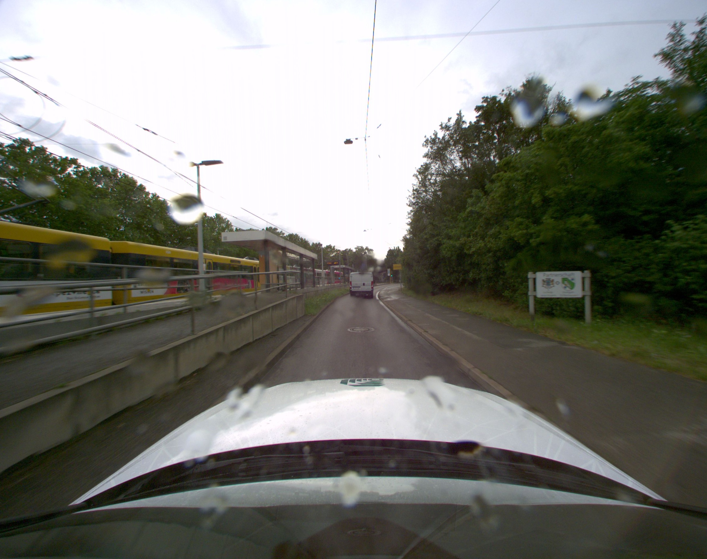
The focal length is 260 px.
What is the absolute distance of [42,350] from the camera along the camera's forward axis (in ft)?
12.0

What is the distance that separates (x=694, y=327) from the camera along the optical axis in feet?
18.1

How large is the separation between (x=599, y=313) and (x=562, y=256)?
1.84m

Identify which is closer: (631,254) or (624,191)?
(631,254)

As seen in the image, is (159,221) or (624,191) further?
(159,221)

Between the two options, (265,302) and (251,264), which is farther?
(251,264)

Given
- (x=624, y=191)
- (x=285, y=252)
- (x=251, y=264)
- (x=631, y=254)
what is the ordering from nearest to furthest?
(x=631, y=254) < (x=624, y=191) < (x=285, y=252) < (x=251, y=264)

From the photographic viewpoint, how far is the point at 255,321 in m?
6.18

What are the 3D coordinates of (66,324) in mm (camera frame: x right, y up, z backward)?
(-4380, -691, -3968)

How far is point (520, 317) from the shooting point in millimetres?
7007

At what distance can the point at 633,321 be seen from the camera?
20.6 feet

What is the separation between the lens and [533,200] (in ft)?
25.4

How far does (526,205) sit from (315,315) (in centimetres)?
833

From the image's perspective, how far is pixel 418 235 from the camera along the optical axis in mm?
19229

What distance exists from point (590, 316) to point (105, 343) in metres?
10.3

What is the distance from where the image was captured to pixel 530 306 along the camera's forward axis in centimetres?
848

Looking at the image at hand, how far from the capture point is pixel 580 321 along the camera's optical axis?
6541 millimetres

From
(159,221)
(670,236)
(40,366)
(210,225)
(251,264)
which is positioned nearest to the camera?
(40,366)

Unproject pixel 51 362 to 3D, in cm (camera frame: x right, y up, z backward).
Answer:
(-369, -100, -318)

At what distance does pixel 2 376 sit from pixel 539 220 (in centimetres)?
1084

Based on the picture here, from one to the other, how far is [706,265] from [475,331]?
444cm

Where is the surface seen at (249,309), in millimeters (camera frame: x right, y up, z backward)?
(-2746, -779, -6671)

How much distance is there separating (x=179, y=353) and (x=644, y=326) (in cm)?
903
